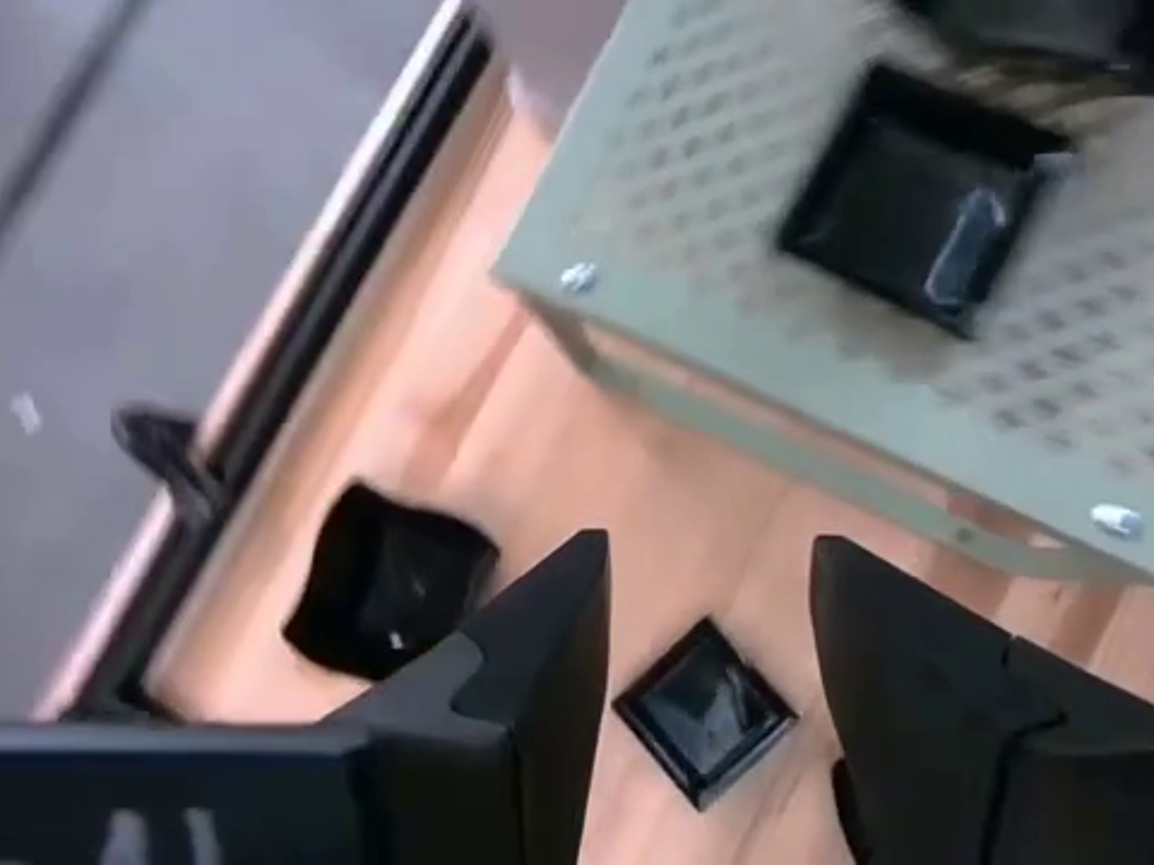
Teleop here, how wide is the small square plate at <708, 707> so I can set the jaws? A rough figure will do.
Somewhere near 6 cm.
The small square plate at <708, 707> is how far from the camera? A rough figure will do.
36 cm.
